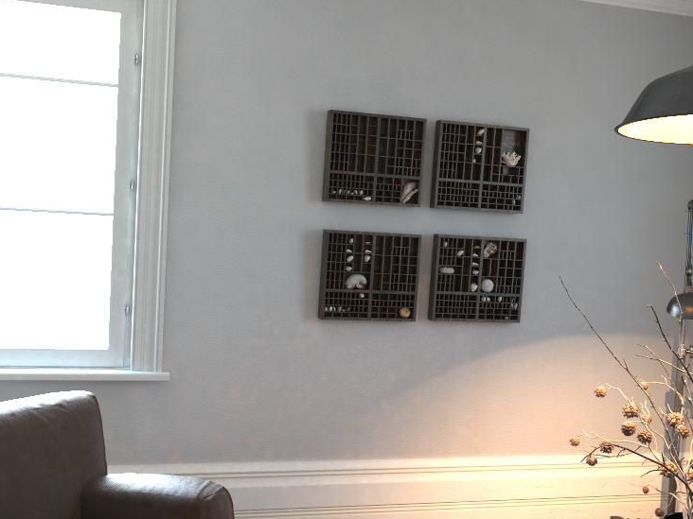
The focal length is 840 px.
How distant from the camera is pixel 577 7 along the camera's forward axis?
13.9 ft

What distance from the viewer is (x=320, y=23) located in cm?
387

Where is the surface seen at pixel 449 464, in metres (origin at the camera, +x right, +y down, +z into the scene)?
(0.50, 1.01, 4.09)

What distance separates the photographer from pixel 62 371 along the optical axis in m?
3.53

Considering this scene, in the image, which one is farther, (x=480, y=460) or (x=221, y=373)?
(x=480, y=460)

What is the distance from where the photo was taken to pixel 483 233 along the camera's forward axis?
13.6 feet

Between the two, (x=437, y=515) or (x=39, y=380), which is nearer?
(x=39, y=380)

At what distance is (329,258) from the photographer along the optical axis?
3853 millimetres

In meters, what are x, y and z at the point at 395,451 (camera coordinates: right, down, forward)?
(0.24, 0.93, 4.03)

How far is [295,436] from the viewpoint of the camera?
389 cm

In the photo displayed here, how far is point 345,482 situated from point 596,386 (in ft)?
4.67

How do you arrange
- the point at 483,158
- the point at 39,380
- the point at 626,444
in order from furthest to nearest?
the point at 626,444
the point at 483,158
the point at 39,380

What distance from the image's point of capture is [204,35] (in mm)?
3716

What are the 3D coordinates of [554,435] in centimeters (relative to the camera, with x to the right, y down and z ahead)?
(106, 90, 428)

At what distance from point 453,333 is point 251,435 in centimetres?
109

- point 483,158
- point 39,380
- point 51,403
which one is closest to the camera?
point 51,403

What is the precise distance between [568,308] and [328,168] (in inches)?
57.3

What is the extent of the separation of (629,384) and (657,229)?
82 cm

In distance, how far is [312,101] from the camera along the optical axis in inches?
152

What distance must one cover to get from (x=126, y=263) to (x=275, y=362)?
0.81 meters

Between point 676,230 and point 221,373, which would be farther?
point 676,230

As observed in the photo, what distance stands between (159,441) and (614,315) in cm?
238

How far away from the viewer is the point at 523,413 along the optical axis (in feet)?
13.9
